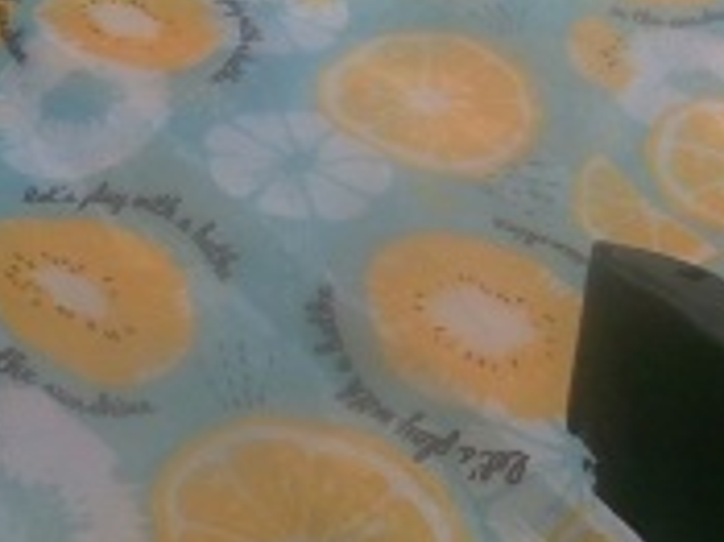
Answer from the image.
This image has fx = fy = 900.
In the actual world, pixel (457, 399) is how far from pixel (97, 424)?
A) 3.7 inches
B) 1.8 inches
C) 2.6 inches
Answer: C
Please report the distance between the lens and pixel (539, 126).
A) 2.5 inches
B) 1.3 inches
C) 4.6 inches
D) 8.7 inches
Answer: D
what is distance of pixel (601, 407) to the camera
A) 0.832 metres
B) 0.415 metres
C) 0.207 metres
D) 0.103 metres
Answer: D
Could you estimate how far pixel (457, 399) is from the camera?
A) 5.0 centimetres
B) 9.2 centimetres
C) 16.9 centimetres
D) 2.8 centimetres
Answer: C
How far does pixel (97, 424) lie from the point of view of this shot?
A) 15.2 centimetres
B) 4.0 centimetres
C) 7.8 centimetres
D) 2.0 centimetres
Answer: A
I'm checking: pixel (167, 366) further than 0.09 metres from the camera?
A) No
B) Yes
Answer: B
